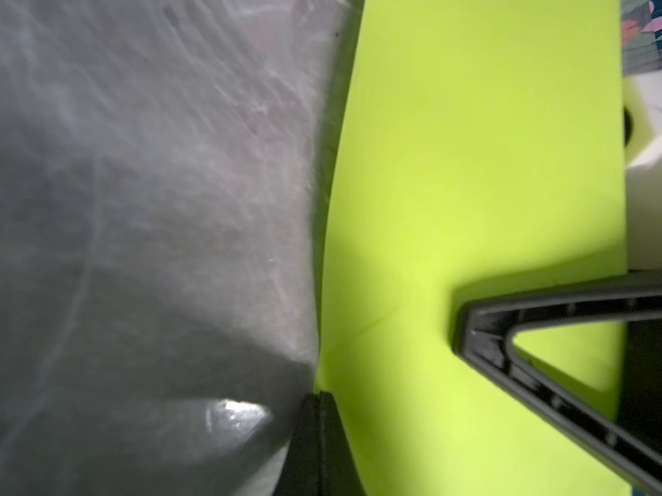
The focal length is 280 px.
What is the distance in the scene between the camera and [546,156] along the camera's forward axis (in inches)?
3.89

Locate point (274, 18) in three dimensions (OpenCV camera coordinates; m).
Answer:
(-0.017, -0.063, 0.081)

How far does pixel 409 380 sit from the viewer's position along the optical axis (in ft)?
0.32

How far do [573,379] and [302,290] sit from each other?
0.328 ft

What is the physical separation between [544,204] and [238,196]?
0.334 feet

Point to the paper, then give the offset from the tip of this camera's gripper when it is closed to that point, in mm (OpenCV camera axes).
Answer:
(476,172), offset (53, -76, 4)

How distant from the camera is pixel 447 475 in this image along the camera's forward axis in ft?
0.32

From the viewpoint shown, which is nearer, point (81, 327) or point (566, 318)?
point (81, 327)

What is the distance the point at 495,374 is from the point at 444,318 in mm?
22

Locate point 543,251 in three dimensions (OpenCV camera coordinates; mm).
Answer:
(72, 1, 97)

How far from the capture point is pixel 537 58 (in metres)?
0.10

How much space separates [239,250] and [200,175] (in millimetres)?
21

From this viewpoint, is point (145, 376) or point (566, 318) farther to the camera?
point (566, 318)

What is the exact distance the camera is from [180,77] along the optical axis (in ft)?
0.22

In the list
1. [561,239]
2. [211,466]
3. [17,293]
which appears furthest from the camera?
[561,239]

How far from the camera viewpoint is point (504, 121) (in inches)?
3.93

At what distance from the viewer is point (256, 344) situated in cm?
8.2

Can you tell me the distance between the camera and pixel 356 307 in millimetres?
98
